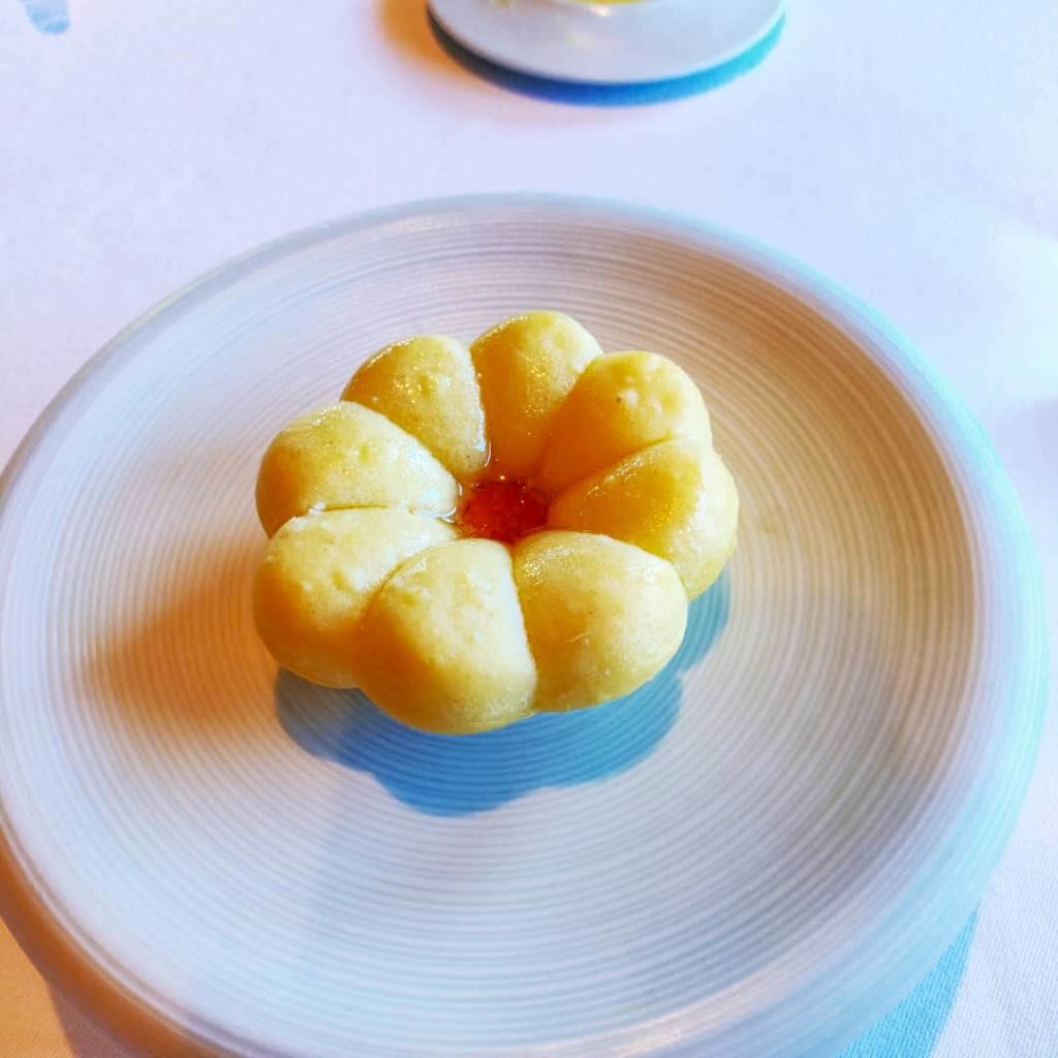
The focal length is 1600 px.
* **spatial distance the flower-shaped bread roll near [491, 524] to pixel [131, 875]:** 8.7cm.
* **pixel [876, 726] range from camera:** 26.9cm.
* **viewer distance to pixel [561, 788]:** 27.2cm.
* **pixel [131, 875] distance from viewpoint:** 25.7cm.
* **depth reading for the flower-shaped bread roll near [491, 524]:** 29.0cm.
* **pixel [847, 668] depth:** 27.9cm.
